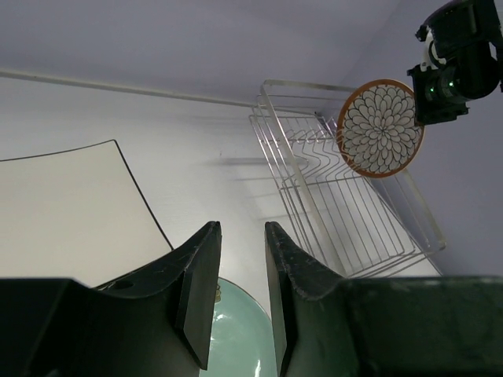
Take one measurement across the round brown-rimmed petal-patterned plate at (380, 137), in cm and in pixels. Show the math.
Actual size ≈ 19.2 cm
Opposite edges: (365, 85), (392, 174)
Size in pixels = √((392 - 365)² + (174 - 85)²) = 93 px
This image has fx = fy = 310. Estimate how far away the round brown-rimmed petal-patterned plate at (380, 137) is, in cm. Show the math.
Distance from the camera = focal length × actual size / size in pixels = 310 × 19.2 / 93 = 64.0 cm
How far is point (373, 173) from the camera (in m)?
0.639
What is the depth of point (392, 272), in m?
0.671
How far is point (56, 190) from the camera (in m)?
0.397
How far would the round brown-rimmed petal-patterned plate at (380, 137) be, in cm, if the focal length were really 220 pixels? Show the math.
Distance from the camera = focal length × actual size / size in pixels = 220 × 19.2 / 93 = 45.4 cm
